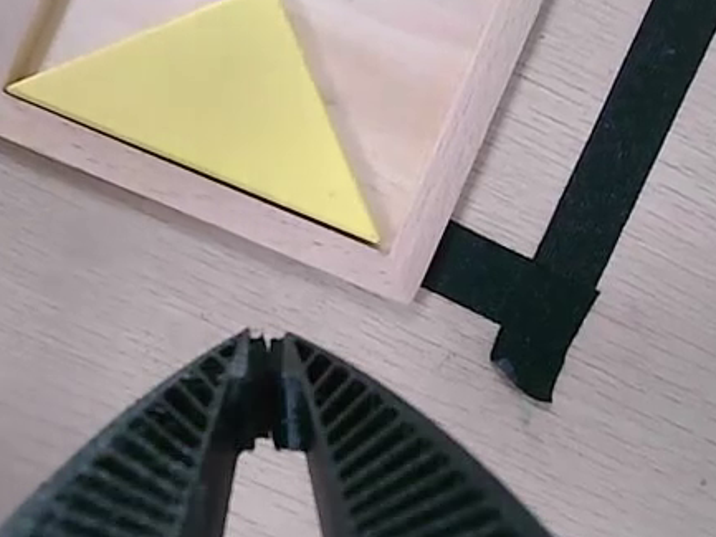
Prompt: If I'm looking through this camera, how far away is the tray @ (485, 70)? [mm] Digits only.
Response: 188

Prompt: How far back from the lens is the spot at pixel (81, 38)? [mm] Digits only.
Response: 182

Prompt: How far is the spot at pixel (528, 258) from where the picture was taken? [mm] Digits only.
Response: 199

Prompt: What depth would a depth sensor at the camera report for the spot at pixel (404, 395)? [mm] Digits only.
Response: 197

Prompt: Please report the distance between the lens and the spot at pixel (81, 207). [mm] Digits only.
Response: 186

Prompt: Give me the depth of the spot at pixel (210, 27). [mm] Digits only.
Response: 177

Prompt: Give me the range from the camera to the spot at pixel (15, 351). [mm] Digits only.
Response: 186

